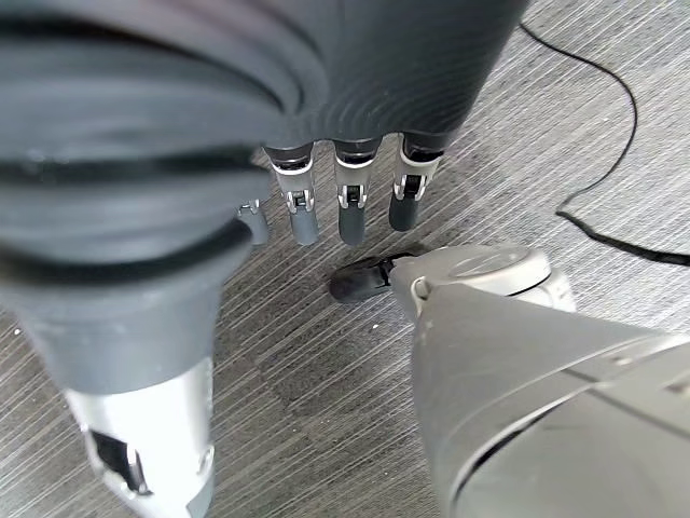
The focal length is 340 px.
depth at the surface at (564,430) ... 4.5 inches
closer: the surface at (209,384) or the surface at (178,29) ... The surface at (178,29)
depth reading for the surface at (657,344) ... 5.2 inches
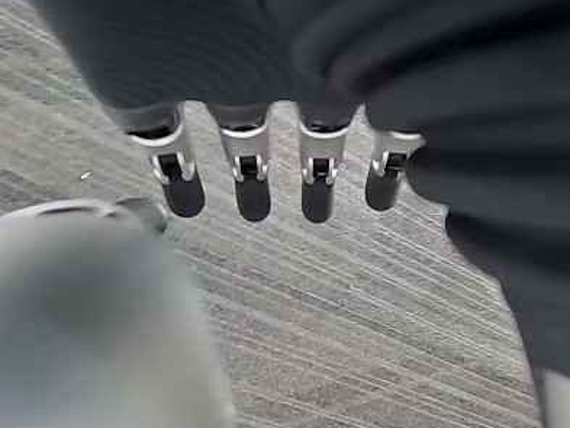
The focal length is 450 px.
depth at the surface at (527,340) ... 3.4 inches
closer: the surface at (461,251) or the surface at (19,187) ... The surface at (461,251)
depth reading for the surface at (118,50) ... 3.4 inches
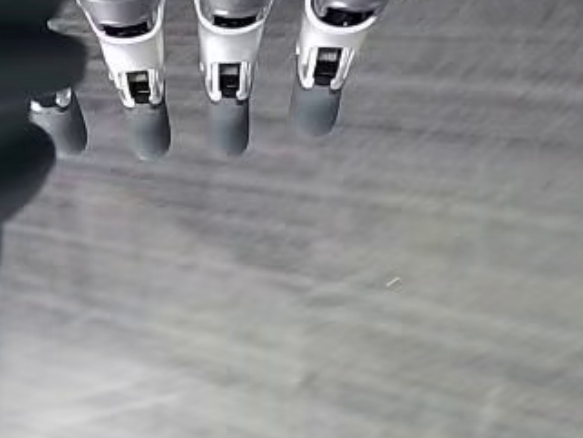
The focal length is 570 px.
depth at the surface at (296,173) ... 31.3 inches
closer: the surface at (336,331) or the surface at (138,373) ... The surface at (336,331)
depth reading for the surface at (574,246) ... 28.8 inches
